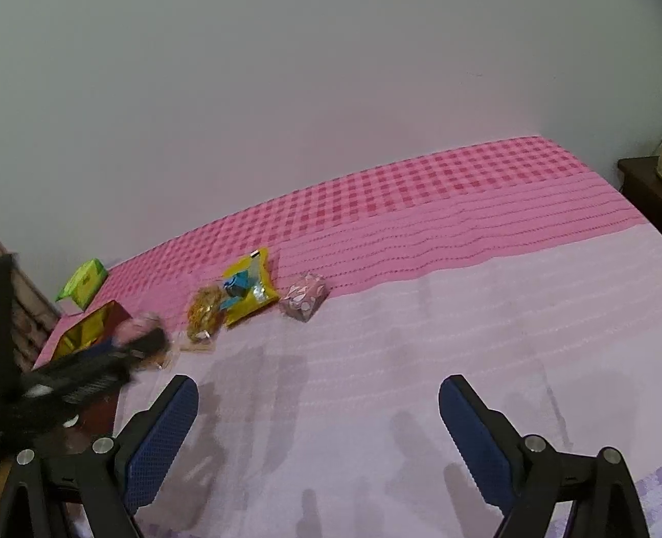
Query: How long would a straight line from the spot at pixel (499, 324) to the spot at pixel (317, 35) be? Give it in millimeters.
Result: 469 mm
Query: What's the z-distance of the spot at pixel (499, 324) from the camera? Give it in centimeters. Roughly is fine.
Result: 23 cm
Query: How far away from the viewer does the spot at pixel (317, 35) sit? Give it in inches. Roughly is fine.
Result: 16 in
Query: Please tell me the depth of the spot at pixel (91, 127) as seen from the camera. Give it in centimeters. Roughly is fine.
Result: 46 cm
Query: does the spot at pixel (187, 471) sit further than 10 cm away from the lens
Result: Yes
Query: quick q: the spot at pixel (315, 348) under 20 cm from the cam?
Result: No
